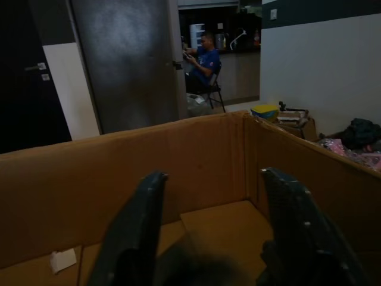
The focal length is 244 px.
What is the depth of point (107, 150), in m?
0.47
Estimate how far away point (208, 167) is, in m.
0.53
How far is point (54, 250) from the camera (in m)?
0.49
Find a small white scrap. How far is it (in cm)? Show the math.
Pixel: (59, 259)
Edges: (50, 263), (76, 258)
Size in the image = sqrt((76 - 50)**2 + (263 - 258)**2) = 26 px
Real size ~ 5.0 cm
Depth = focal length * real size / size in the image = 244 * 5.0 / 26 = 46.9 cm
